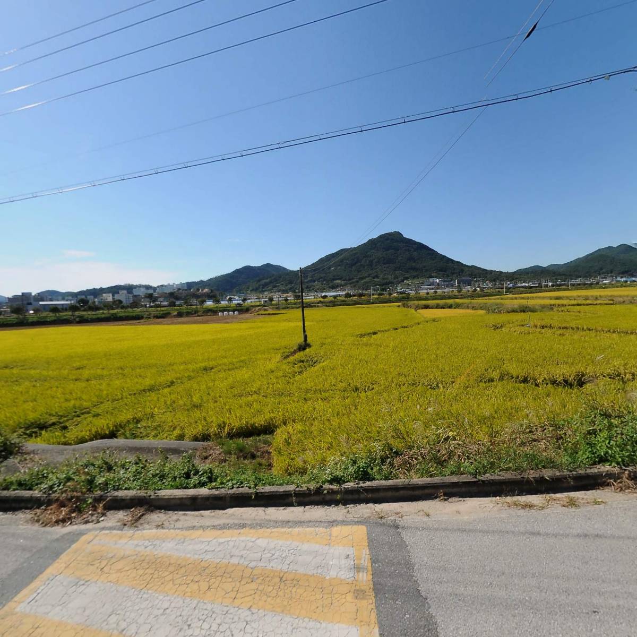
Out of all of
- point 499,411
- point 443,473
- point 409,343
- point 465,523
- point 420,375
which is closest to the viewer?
point 465,523

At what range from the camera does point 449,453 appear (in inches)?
158

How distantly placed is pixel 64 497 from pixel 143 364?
1126cm

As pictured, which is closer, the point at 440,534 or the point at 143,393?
the point at 440,534

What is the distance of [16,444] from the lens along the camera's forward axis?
5535 mm

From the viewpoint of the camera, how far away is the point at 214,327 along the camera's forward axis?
33.2m

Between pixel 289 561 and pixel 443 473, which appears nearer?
pixel 289 561

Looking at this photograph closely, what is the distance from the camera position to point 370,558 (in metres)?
2.54

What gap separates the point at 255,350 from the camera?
1608 cm

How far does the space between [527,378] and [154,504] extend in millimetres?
9192

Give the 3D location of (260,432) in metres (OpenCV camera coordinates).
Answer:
(-1.21, 2.39, 6.50)

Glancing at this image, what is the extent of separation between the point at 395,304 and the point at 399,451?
55.2 meters

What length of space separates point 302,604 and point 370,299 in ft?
222

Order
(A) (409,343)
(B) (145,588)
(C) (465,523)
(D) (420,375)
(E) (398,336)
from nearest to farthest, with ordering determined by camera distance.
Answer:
(B) (145,588) < (C) (465,523) < (D) (420,375) < (A) (409,343) < (E) (398,336)

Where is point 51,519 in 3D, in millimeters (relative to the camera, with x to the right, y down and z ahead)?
(-2875, 2161, 3350)

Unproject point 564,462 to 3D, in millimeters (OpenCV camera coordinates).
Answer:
(2763, 1612, 3496)

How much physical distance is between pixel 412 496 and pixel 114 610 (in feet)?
8.89

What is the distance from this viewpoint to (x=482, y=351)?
12.2 m

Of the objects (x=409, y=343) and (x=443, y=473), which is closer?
(x=443, y=473)

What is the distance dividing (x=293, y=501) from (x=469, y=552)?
173 cm

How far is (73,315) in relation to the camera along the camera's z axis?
2111 inches

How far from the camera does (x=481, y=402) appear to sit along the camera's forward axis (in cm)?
633

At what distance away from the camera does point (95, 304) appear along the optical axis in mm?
76312
